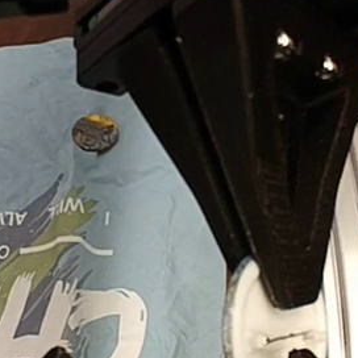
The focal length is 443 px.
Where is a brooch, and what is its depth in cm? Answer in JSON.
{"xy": [96, 132], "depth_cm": 41.0}
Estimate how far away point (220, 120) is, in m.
0.10
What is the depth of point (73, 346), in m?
0.28
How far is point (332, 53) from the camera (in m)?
0.11
